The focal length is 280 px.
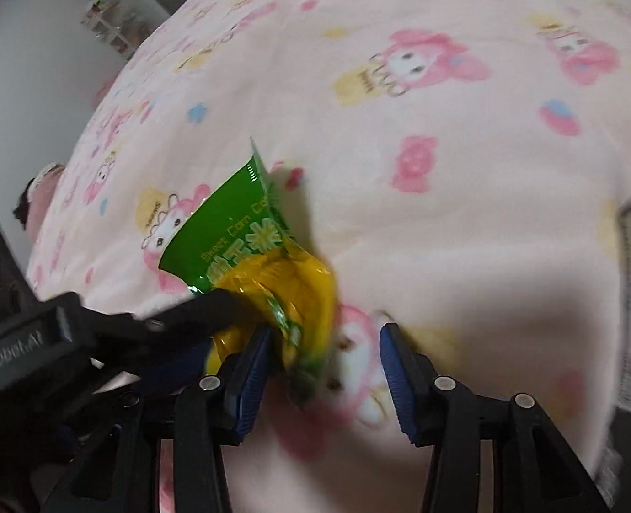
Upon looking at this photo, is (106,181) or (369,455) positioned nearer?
(369,455)

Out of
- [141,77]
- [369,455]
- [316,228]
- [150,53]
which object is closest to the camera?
[369,455]

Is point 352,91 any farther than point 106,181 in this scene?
No

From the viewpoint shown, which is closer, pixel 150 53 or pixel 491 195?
pixel 491 195

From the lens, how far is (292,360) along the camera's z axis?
0.356 feet

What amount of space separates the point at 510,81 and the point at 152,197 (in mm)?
275

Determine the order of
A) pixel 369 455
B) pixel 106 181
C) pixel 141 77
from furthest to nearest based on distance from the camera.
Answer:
pixel 141 77, pixel 106 181, pixel 369 455

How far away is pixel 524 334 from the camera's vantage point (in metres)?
0.08

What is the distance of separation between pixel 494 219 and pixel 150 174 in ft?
0.82

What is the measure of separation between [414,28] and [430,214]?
15.7 centimetres

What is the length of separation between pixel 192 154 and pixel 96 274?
0.15 metres

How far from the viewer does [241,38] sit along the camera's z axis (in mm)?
185

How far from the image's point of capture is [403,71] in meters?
0.14

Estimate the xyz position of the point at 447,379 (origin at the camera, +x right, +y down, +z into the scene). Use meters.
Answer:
(0.040, 0.038, 0.074)

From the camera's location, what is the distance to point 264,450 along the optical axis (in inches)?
4.41

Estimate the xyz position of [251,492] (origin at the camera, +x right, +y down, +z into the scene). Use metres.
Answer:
(-0.034, 0.119, 0.103)

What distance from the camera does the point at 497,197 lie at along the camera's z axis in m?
0.10

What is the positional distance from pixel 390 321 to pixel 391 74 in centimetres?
14.7

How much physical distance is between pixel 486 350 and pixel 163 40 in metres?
0.86

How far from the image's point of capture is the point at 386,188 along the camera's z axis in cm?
13.0

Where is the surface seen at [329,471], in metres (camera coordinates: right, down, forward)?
(0.005, 0.093, 0.096)

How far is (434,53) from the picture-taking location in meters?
0.14

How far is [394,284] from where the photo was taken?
116 mm
